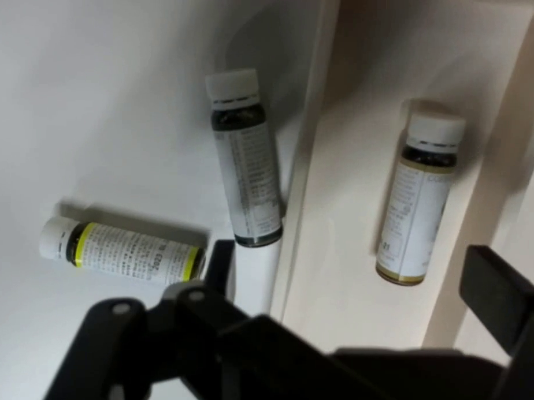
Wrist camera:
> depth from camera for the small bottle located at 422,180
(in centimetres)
17.8 cm, roughly.
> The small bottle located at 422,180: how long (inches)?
3.1 in end to end.
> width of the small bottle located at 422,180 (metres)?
roughly 0.023 m
